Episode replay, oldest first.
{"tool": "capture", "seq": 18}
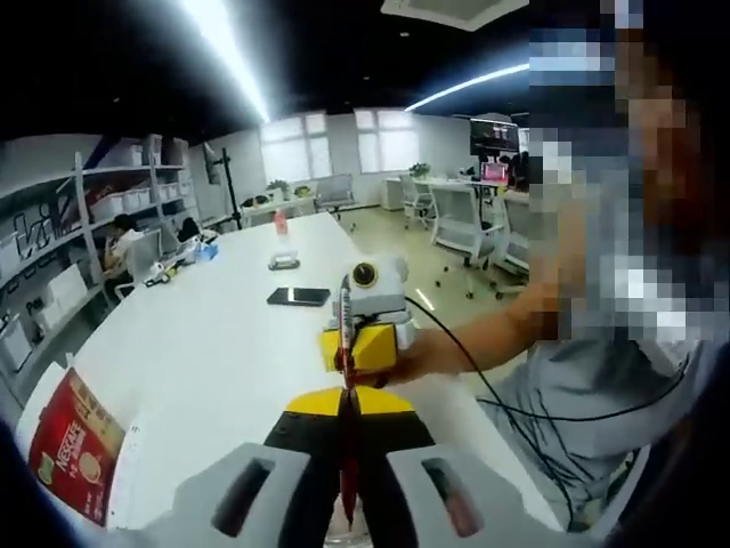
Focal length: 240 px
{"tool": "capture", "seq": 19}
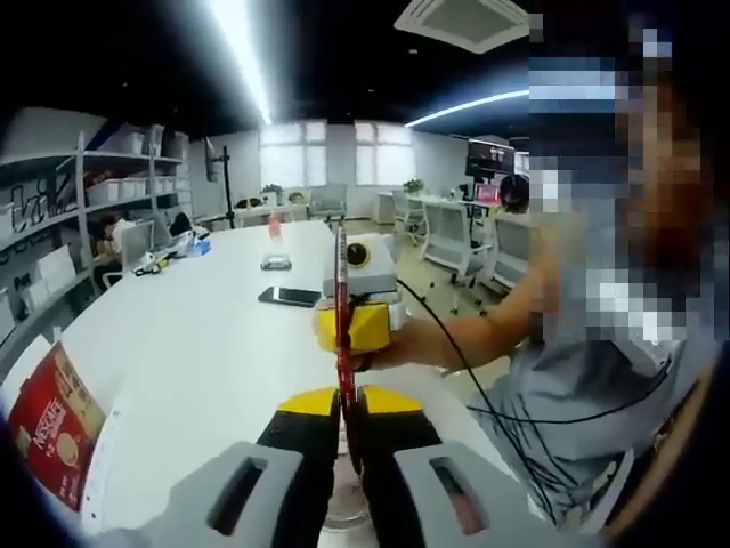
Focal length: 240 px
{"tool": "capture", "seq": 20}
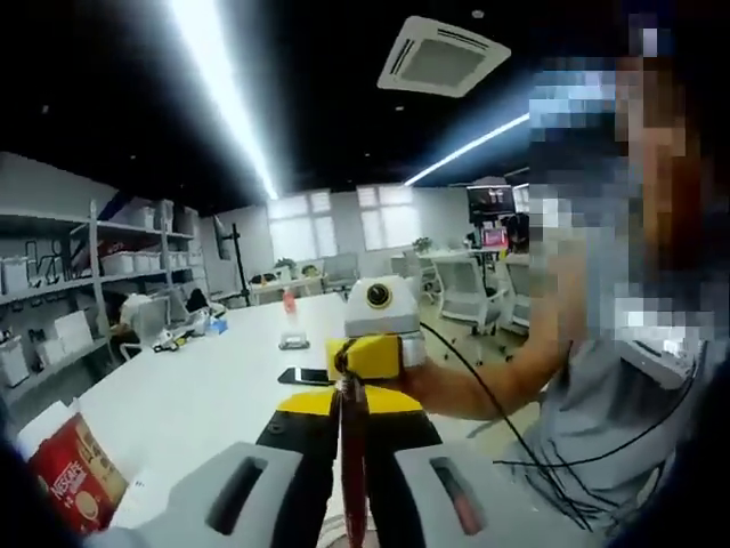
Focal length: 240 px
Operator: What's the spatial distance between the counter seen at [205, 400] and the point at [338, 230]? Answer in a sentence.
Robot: As the crow flies, the counter seen at [205, 400] to the point at [338, 230] is 184.6 inches.
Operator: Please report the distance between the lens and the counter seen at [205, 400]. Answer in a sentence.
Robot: From where the picture was taken, the counter seen at [205, 400] is about 19.2 inches away.
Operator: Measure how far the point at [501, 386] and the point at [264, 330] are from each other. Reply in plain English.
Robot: Straight-line distance, the point at [501, 386] to the point at [264, 330]: 40.7 inches.
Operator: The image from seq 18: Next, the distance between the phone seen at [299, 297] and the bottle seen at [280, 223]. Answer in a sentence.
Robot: The direct distance between the phone seen at [299, 297] and the bottle seen at [280, 223] works out to 32.7 inches.
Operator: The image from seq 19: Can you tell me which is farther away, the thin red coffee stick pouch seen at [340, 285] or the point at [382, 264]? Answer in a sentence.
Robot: Of the thin red coffee stick pouch seen at [340, 285] and the point at [382, 264], the more remote from the camera is the point at [382, 264].
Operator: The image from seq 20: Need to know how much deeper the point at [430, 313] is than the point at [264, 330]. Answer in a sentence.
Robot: The offset in depth of the point at [430, 313] relative to the point at [264, 330] is 80.4 inches.
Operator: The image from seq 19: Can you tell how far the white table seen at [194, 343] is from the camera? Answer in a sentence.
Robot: In camera coordinates, the white table seen at [194, 343] has a depth of 16.9 inches.
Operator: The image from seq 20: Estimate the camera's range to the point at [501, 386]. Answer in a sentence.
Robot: Seen from the camera, the point at [501, 386] lies at a depth of 10.6 inches.
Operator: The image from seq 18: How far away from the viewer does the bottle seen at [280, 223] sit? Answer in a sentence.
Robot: The camera's distance to the bottle seen at [280, 223] comes out to 51.7 inches.
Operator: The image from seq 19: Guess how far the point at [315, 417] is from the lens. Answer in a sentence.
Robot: The distance between the lens and the point at [315, 417] is 3.1 inches.
